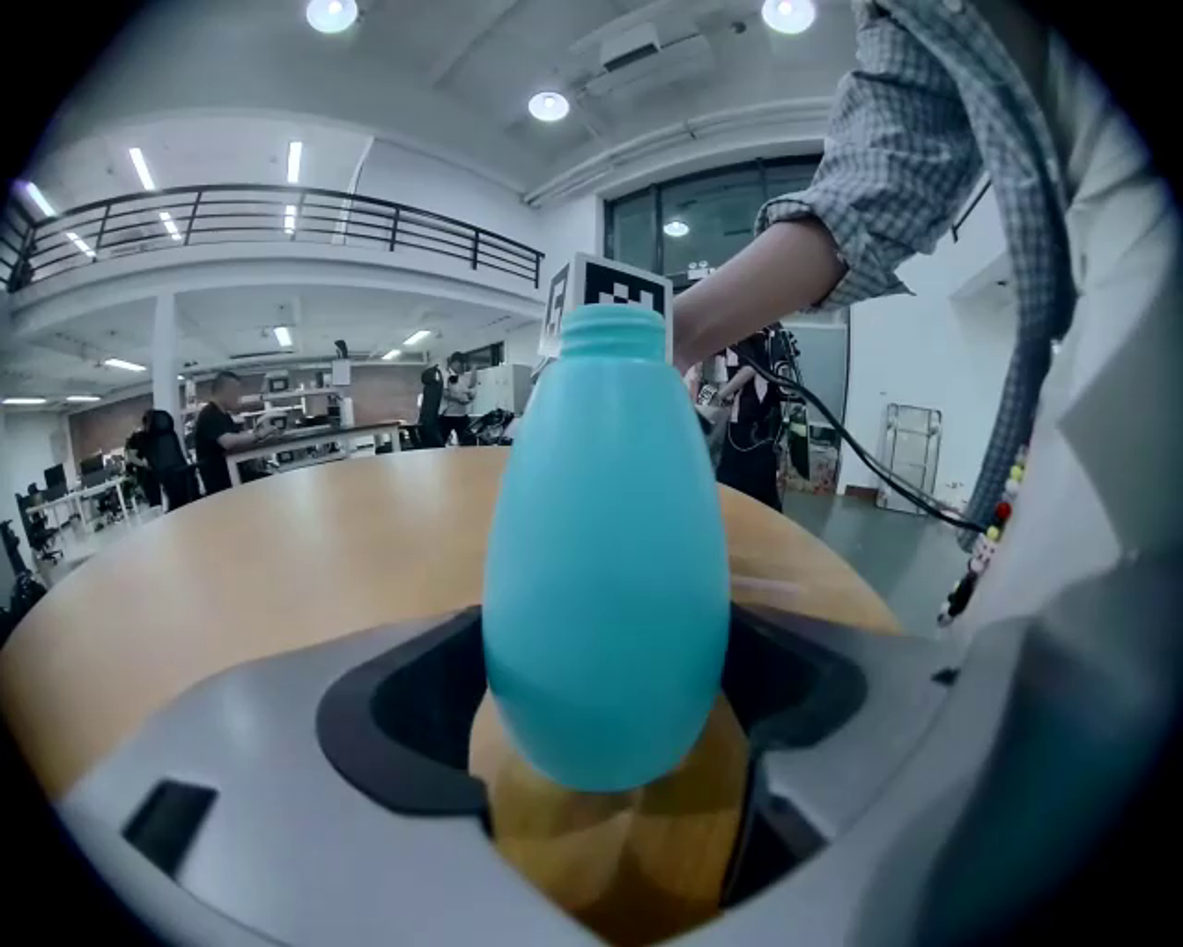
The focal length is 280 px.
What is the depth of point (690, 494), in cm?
7.6
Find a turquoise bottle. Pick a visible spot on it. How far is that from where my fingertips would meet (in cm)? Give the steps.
Where the fingertips would meet: pixel (615, 599), depth ≈ 11.0 cm
Turquoise bottle: pixel (605, 566), depth ≈ 6.8 cm
Forward = object depth - fingertip depth = 6.8 - 11.0 = -4.2 cm
Right of the fingertips ≈ -0.6 cm
Down from the fingertips ≈ -2.9 cm
Distance = √(forward² + right² + down²) = √((-4.2)² + (-0.6)² + (-2.9)²) = 5.1 cm
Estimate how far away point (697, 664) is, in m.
0.07
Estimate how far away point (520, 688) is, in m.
0.07
